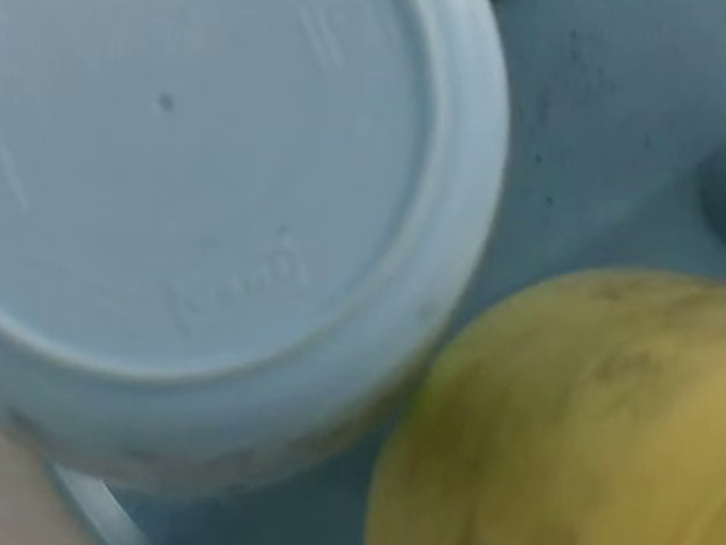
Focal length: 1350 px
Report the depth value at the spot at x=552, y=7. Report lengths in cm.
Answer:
Close to 28.4cm.
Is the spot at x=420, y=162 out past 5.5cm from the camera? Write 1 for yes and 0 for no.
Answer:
1
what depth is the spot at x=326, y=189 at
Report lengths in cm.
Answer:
It's roughly 12.3cm from the lens.
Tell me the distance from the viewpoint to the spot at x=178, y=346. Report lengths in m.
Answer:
Depth: 0.115m.
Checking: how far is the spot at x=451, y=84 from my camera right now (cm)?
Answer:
Roughly 12.5cm from the viewpoint.
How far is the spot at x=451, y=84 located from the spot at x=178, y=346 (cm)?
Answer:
3.5cm or so.
